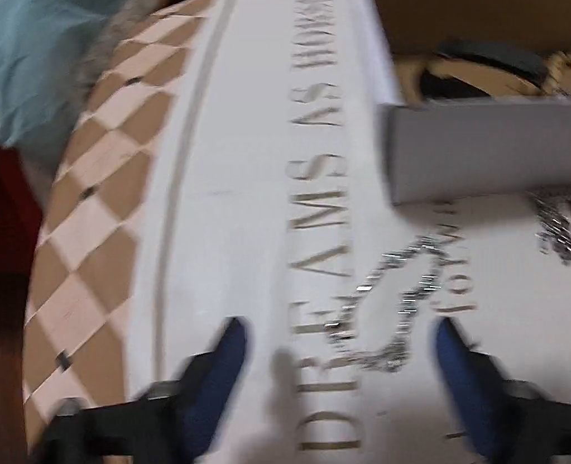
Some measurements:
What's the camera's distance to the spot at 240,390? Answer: The range from the camera to the spot at 240,390 is 0.147 metres.
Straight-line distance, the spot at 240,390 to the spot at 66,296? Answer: Measured in 3D, the distance from the spot at 240,390 to the spot at 66,296 is 0.142 metres.
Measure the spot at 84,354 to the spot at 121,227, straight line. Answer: Taking depth into account, the spot at 84,354 and the spot at 121,227 are 0.084 metres apart.
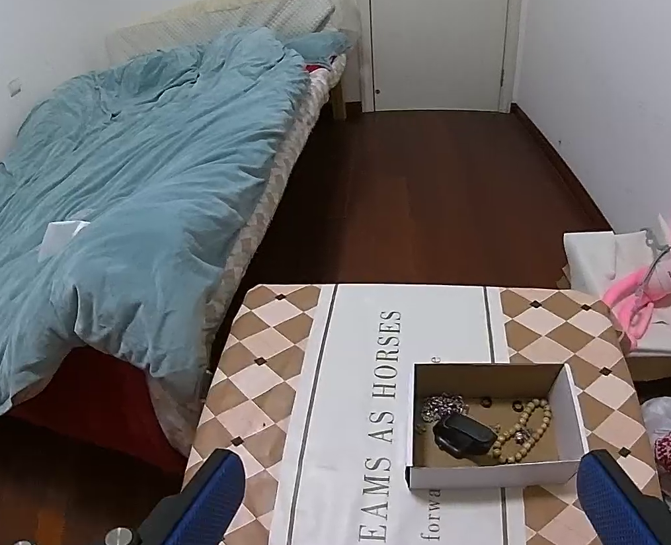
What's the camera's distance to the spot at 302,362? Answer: The range from the camera to the spot at 302,362 is 0.530 metres.
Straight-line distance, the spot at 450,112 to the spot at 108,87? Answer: Measured in 3D, the distance from the spot at 450,112 to the spot at 108,87 is 2.018 metres.
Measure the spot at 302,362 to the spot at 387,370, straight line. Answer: Taking depth into account, the spot at 302,362 and the spot at 387,370 are 0.113 metres apart.
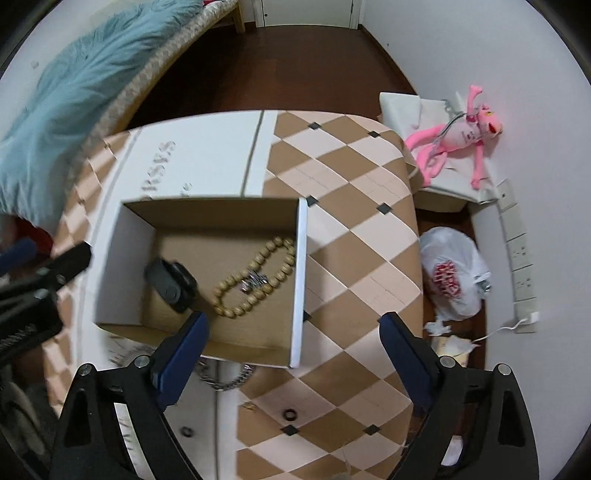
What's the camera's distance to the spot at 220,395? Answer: The range from the camera to the spot at 220,395 is 0.186 metres.
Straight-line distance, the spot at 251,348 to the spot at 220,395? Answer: Measured in 3D, the distance from the spot at 251,348 to the spot at 220,395 is 0.067 metres.
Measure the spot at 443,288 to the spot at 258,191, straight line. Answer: Taking depth into account, the spot at 443,288 and the spot at 258,191 are 0.521 metres apart.
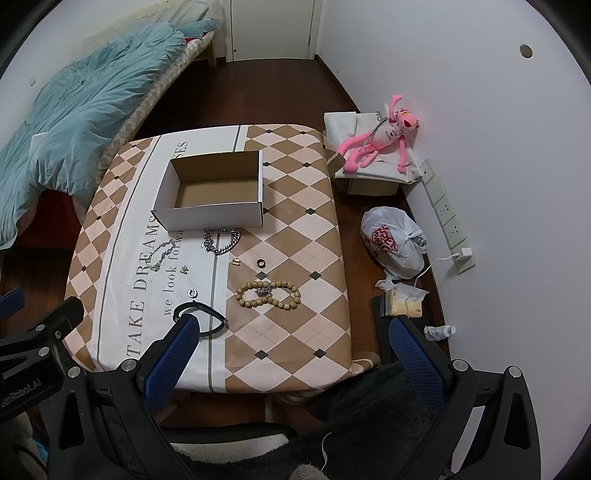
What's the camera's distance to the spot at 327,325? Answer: The range from the camera to the spot at 327,325 is 0.327 metres.
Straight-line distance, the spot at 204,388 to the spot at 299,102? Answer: Measured in 3D, the distance from the spot at 204,388 to the spot at 299,102 is 1.665 metres.
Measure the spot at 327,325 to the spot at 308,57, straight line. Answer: Taking depth into account, the spot at 327,325 and the spot at 308,57 are 2.672 metres apart.
